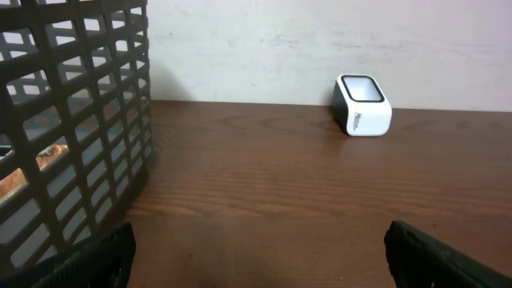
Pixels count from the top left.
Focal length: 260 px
**how far the grey basket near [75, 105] from gripper fingers
Measure in centimetres.**
The grey basket sits 17.2cm from the gripper's fingertips.

